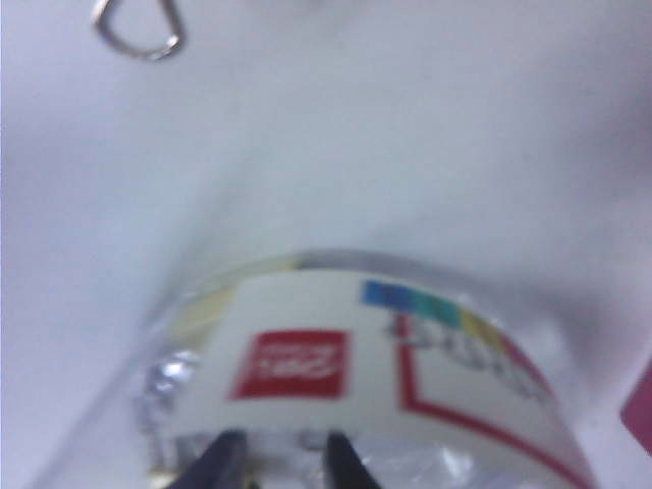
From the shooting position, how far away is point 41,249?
0.095 m

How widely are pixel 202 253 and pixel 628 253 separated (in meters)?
0.082

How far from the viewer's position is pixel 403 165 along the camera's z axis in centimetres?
8.3

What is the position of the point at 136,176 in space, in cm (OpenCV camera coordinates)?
(-3.7, -1.2, 8.7)

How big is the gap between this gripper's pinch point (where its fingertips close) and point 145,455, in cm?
4.7

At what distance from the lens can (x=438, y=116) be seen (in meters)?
0.079

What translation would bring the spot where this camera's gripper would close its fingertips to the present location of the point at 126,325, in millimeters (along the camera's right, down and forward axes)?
(-36, -19, 5)

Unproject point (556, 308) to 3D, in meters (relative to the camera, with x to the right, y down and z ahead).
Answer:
(0.045, 0.013, 0.093)

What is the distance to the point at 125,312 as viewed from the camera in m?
0.100

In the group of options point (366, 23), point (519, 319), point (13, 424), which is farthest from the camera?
point (13, 424)

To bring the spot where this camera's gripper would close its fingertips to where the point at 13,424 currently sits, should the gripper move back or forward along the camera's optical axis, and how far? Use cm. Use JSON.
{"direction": "forward", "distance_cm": 2.0}

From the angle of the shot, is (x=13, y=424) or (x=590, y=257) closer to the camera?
(x=590, y=257)

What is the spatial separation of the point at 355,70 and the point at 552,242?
4.8cm

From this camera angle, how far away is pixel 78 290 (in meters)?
0.098

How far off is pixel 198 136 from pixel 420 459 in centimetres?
8.8

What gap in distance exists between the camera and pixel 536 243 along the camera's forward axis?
0.288 feet

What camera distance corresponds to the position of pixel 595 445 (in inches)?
4.23

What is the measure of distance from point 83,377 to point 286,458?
0.170 ft

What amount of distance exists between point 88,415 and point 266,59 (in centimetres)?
9.4

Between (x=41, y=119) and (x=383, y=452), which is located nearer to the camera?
(x=41, y=119)

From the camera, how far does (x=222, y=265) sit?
9.4 centimetres

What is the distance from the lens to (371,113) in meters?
0.080

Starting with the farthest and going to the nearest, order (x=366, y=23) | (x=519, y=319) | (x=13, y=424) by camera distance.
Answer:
(x=13, y=424), (x=519, y=319), (x=366, y=23)

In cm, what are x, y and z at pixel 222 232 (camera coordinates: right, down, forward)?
(-2.1, -0.2, 9.1)

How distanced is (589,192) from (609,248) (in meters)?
0.012

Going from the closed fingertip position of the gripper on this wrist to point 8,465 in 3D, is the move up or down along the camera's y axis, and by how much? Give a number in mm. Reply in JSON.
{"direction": "down", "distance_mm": 22}
